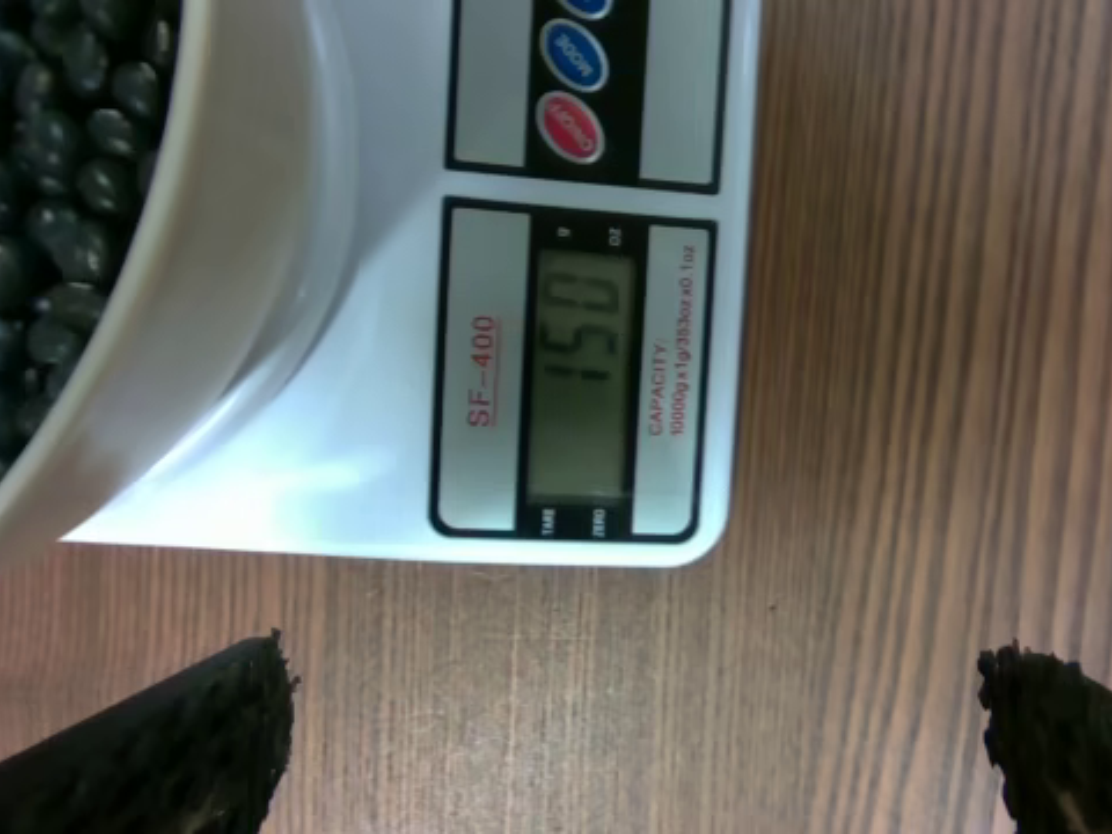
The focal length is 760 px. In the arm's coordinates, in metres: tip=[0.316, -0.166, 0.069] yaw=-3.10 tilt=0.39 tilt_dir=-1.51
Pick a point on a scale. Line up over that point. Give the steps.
Scale: at (494, 425)
Going straight down, the gripper lands at: (657, 559)
Offset right in the picture ≈ -0.034 m
Offset up in the picture ≈ 0.028 m
Picture right, in the arm's axes = (cos(yaw), sin(yaw)) = (cos(-3.10), sin(-3.10)) = (-0.999, -0.042)
Picture up, in the arm's axes = (-sin(yaw), cos(yaw)) = (0.042, -0.999)
Move = offset right × picture right + offset up × picture up = -0.034 × (-0.999, -0.042) + 0.028 × (0.042, -0.999) = (0.035, -0.027) m
Target = tip + move = (0.316, -0.166) + (0.035, -0.027) = (0.351, -0.193) m
Distance to move = √(0.035² + (-0.027)²) = 0.044 m
Lined up before the move (within 0.02 m)? 0.044 ≥ 0.02, so no
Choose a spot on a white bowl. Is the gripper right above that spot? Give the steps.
White bowl: at (209, 276)
Going straight down, the gripper lands at: (657, 559)
Offset right in the picture ≈ -0.049 m
Offset up in the picture ≈ 0.050 m
Picture right, in the arm's axes = (cos(yaw), sin(yaw)) = (cos(-3.10), sin(-3.10)) = (-0.999, -0.042)
Picture up, in the arm's axes = (-sin(yaw), cos(yaw)) = (0.042, -0.999)
Move = offset right × picture right + offset up × picture up = -0.049 × (-0.999, -0.042) + 0.050 × (0.042, -0.999) = (0.051, -0.048) m
Target = tip + move = (0.316, -0.166) + (0.051, -0.048) = (0.367, -0.214) m
Distance to move = √(0.051² + (-0.048)²) = 0.070 m
Lined up (within 0.02 m)? 0.070 ≥ 0.02, so no
